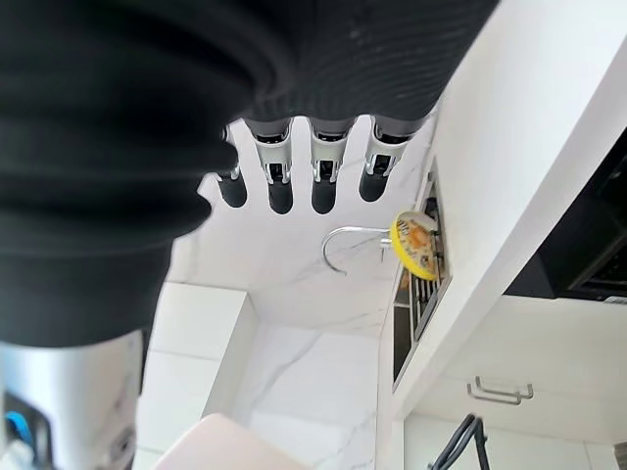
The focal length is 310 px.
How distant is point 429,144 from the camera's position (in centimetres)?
86.5

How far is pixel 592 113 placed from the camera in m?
0.27

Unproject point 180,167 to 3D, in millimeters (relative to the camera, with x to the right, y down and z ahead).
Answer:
(-23, -16, 60)

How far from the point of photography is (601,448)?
1.00 m

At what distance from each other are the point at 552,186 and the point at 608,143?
2.46 inches

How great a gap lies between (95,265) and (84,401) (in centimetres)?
3.1

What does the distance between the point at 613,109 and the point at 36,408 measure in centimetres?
38.6

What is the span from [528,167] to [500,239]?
93mm

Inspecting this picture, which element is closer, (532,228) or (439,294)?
(532,228)

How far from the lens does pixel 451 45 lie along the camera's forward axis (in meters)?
0.06

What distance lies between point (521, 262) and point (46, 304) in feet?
1.57

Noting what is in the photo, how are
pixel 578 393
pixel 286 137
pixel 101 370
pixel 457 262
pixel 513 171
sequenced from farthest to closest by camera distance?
pixel 578 393 → pixel 457 262 → pixel 513 171 → pixel 286 137 → pixel 101 370

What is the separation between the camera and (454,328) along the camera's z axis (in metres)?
0.57

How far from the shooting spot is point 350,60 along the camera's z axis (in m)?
0.07

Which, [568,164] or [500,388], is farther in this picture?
[500,388]

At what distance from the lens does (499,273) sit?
429 millimetres

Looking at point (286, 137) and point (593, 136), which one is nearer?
point (286, 137)

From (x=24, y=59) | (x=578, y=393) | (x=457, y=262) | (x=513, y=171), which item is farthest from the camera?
(x=578, y=393)

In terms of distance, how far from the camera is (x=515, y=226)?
0.37m

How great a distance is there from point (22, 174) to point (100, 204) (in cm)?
1.2

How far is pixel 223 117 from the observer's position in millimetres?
64

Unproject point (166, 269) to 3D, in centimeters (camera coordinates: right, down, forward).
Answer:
(-3.2, 0.5, 7.5)

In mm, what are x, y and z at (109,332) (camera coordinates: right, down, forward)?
(-40, 18, 67)
